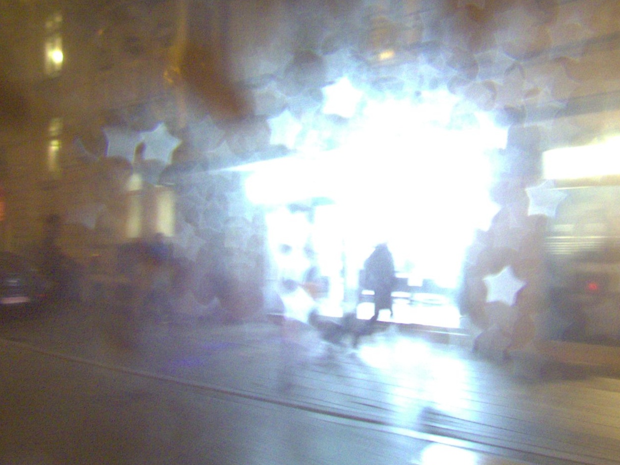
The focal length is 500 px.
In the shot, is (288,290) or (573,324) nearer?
(573,324)

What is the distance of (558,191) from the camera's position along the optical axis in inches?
269

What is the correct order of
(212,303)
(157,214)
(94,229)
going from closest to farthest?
(212,303)
(157,214)
(94,229)

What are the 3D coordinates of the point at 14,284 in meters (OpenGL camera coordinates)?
(-6.31, -1.08, -10.93)

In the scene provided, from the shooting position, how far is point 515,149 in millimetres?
7168

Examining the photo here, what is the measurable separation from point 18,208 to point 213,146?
10.4 meters

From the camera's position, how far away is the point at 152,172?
10.8 meters

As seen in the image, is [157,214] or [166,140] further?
[157,214]

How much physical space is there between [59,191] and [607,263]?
15.7 meters

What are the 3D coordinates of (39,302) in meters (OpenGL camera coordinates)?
(-5.97, -1.52, -11.24)

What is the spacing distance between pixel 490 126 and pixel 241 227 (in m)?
5.86

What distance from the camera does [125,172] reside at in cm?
1407

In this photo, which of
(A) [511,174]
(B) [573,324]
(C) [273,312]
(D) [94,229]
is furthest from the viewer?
(D) [94,229]

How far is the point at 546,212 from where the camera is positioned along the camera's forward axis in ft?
22.5

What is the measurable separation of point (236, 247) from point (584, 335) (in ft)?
22.5

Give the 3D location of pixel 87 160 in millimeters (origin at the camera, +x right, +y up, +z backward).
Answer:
(-6590, 2049, -15138)

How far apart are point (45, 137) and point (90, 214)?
14.4 ft

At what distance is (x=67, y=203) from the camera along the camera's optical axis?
15.8 metres

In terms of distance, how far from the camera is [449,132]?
6751 mm

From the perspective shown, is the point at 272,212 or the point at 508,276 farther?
the point at 272,212

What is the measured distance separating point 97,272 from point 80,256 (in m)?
0.95

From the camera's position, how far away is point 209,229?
12.0 metres

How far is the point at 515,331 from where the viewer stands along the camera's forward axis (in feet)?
23.1
